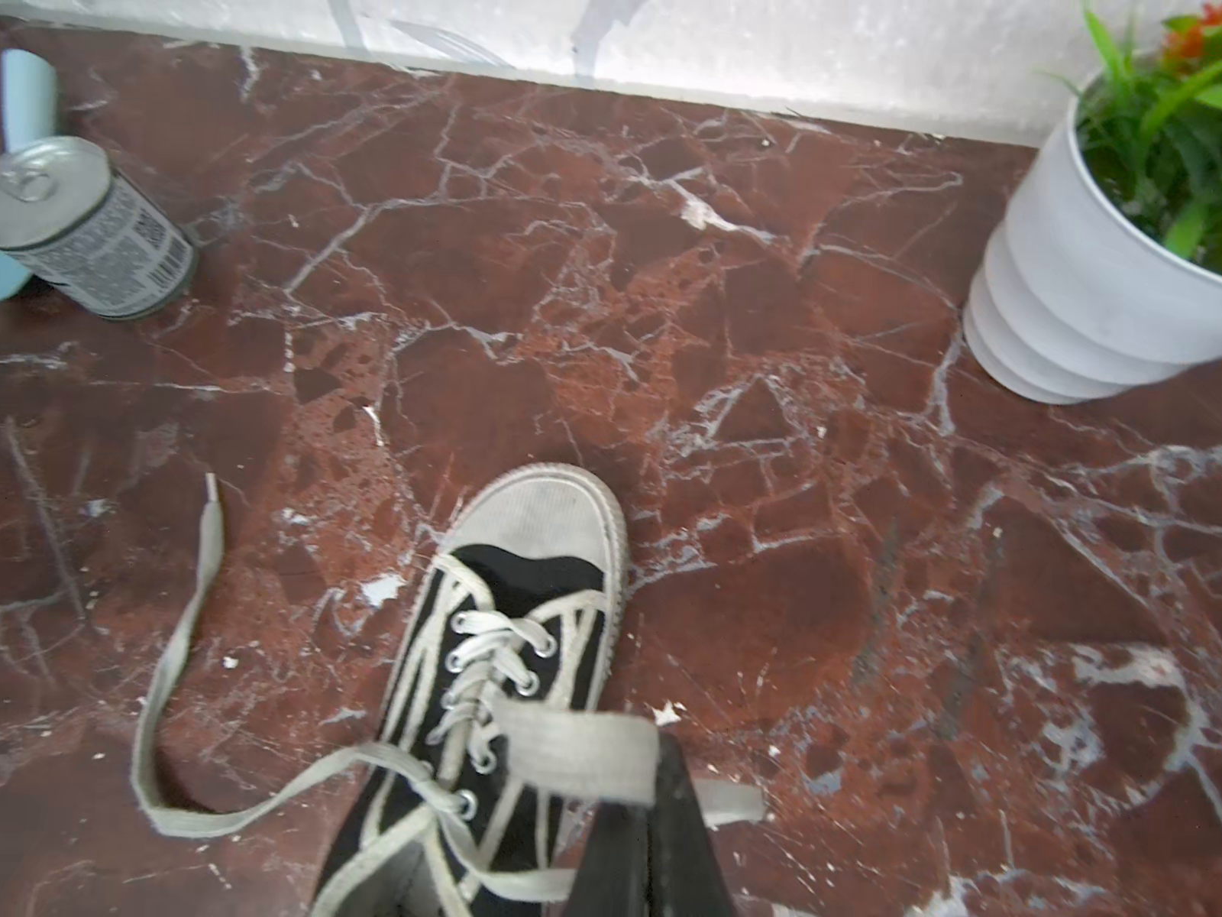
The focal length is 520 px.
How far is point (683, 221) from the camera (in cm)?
35.3
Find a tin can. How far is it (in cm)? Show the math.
Location: (50, 205)
Opposite edges: (48, 281), (120, 173)
Size in pixels = √((120 - 48)² + (281 - 173)²) = 130 px
Real size ≈ 7.0 cm
Distance from the camera = focal length × real size / size in pixels = 520 × 7.0 / 130 = 28.0 cm
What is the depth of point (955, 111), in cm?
40.1
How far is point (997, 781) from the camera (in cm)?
23.6
